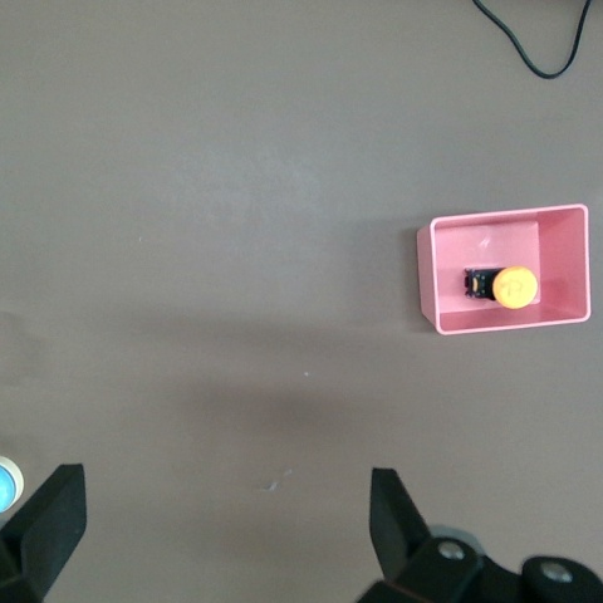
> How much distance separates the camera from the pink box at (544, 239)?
50.1 cm or so.
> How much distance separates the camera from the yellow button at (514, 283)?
43.5 cm or so.
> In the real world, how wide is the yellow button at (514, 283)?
The yellow button at (514, 283): about 3.9 cm.
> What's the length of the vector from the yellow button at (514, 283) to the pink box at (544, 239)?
I get 10.5 cm.
